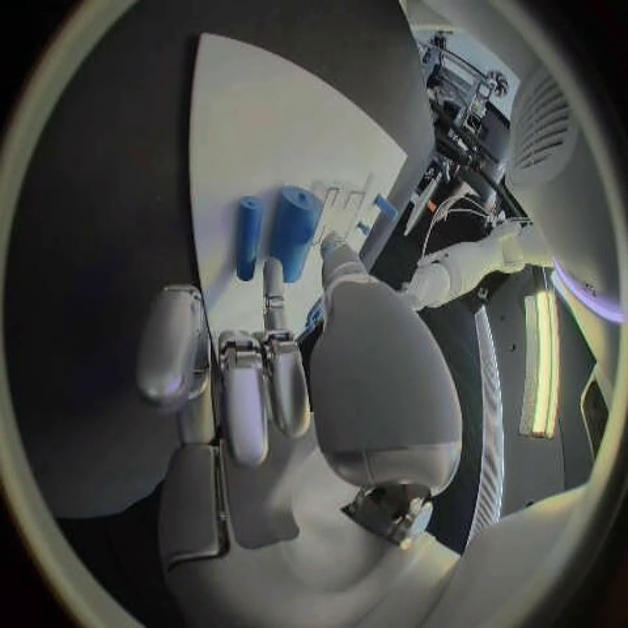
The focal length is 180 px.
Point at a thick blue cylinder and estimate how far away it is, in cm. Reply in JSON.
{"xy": [295, 229], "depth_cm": 12.1}
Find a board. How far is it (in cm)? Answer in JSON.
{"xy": [249, 132], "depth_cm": 7.4}
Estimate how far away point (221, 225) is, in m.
0.100
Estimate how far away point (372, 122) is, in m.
0.140
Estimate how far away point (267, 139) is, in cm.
8.5
